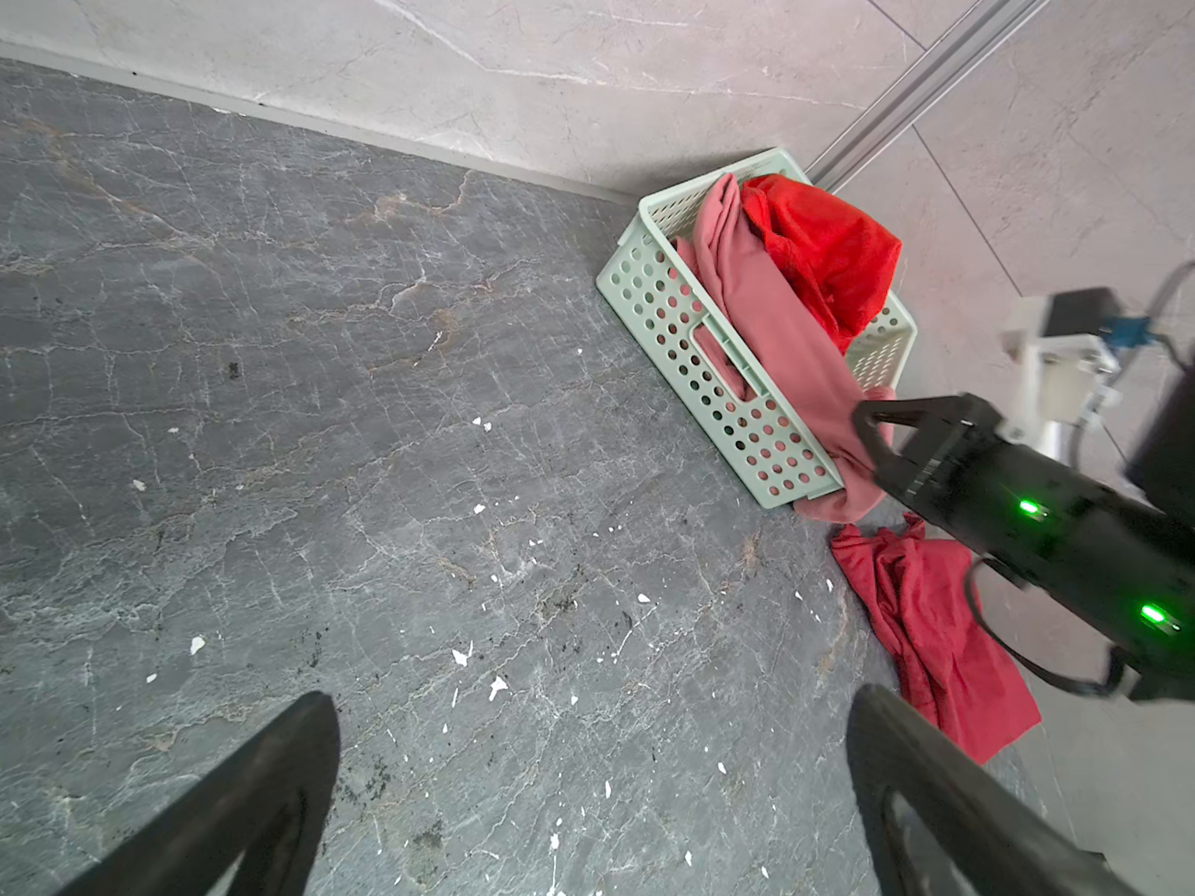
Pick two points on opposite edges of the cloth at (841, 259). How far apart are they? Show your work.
True size ≈ 15.6 cm
Edges: (773, 174), (881, 310)
Size in the image = sqrt((881 - 773)^2 + (310 - 174)^2) = 174 px
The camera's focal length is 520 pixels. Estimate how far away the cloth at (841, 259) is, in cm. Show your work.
Distance from the camera = focal length * true size / size in the image = 520 * 15.6 / 174 = 46.6 cm
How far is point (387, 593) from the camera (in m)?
0.261
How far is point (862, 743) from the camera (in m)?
0.087
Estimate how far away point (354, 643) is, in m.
0.244
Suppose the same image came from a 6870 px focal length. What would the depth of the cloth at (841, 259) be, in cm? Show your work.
Distance from the camera = focal length * true size / size in the image = 6870 * 15.6 / 174 = 615.9 cm
